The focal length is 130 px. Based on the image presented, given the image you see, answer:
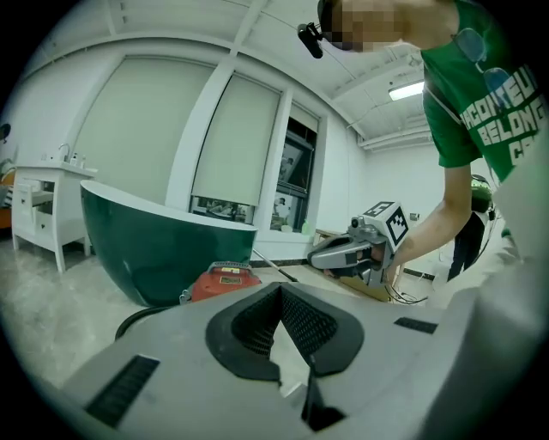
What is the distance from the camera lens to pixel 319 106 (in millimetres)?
1674

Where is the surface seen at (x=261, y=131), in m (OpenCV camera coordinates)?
(-0.183, -1.172, 1.467)

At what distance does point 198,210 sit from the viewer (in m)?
1.37

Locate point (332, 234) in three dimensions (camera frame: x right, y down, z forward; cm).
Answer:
(69.2, 15.4, 148.6)

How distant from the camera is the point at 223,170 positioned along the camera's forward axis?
1325mm

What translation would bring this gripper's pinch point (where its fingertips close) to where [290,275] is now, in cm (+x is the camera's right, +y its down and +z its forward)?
(16.0, 55.2, 126.9)

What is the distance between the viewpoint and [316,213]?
185.7 cm

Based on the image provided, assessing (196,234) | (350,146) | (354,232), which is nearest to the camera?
(354,232)

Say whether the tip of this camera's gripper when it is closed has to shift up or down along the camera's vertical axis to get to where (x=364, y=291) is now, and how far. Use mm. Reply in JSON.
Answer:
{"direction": "down", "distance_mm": 641}

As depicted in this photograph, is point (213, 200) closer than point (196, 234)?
No

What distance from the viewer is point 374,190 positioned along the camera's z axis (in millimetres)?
2289

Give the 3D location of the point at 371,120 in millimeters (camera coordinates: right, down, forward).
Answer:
(1872, -1975, 1793)

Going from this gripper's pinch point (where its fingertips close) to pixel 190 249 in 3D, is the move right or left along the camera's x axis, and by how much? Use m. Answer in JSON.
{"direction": "left", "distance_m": 0.415}

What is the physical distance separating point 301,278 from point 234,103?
7.421 ft

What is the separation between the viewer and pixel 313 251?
22.0cm

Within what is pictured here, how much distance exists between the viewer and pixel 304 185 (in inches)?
79.93

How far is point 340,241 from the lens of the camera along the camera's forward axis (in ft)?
0.80

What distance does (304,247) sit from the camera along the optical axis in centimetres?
178.9

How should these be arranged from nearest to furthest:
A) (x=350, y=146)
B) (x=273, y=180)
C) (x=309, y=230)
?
(x=273, y=180)
(x=309, y=230)
(x=350, y=146)

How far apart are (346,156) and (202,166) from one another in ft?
7.80

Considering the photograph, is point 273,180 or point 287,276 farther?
point 273,180

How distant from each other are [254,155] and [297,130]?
3.315 feet

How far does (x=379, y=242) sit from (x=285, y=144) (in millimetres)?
2020

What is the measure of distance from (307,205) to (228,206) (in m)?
1.20

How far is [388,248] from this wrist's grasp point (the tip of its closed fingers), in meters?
0.19

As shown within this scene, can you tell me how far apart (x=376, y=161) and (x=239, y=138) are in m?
2.80

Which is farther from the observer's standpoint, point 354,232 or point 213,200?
point 213,200
